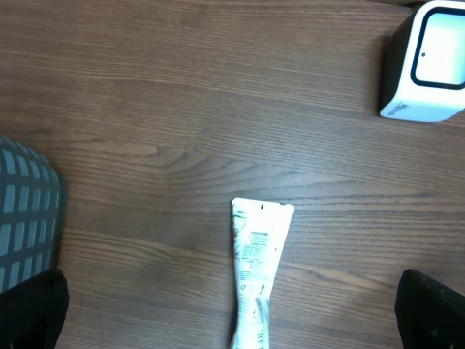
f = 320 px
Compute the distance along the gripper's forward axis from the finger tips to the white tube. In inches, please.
roughly 10.2 inches
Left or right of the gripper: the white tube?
right
